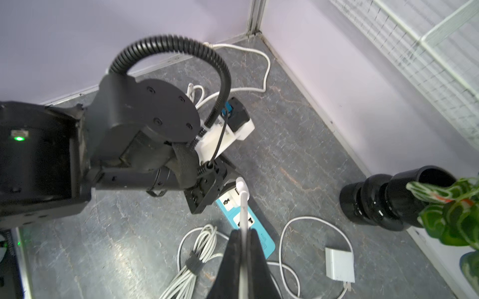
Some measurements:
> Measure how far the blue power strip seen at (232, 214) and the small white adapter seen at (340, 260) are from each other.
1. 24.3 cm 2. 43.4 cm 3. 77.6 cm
1. 24.3 cm
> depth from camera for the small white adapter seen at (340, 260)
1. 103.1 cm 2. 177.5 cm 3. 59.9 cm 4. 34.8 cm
4. 34.8 cm
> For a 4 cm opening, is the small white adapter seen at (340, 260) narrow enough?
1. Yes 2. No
2. No
